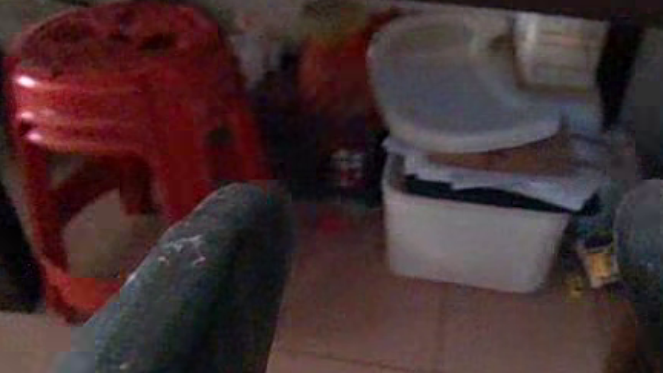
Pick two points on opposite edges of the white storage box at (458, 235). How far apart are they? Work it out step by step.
Actual size ≈ 28.1 cm
Edges: (385, 211), (549, 266)
Apparent size = sqrt((549 - 385)^2 + (266 - 211)^2) = 173 px
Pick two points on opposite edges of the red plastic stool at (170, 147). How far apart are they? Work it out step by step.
Actual size ≈ 32.0 cm
Edges: (24, 176), (257, 130)
Apparent size = sqrt((257 - 24)^2 + (176 - 130)^2) = 237 px
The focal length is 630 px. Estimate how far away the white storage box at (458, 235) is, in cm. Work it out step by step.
Depth = focal length * actual size / apparent size = 630 * 28.1 / 173 = 102.3 cm
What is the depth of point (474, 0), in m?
0.57
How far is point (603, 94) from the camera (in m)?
1.20
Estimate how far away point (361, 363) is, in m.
0.94
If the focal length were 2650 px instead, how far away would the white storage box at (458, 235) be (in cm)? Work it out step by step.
Depth = focal length * actual size / apparent size = 2650 * 28.1 / 173 = 430.4 cm
